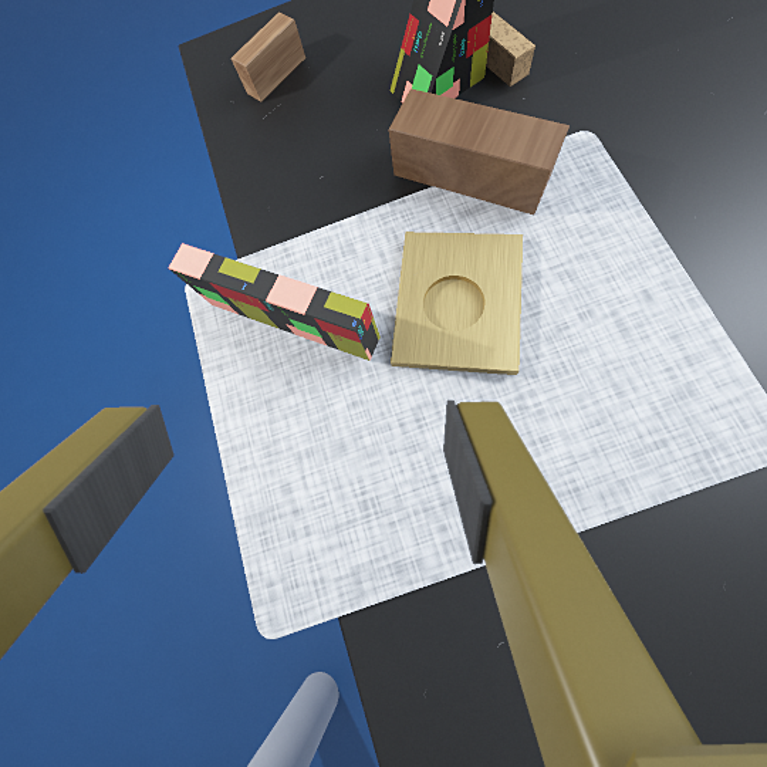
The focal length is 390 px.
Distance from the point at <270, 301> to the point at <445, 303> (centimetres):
12.7 cm
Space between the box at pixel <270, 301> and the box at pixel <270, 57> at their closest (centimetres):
19.5 cm
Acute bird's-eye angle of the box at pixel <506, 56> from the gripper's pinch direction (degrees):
57 degrees
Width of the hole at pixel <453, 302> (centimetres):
4.5 cm
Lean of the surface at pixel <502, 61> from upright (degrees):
0 degrees
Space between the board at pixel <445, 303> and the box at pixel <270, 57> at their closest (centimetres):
21.3 cm
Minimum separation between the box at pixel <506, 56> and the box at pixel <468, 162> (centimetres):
7.9 cm
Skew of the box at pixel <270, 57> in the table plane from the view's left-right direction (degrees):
50 degrees
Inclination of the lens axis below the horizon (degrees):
73 degrees
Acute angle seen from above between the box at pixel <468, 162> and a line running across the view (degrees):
25 degrees
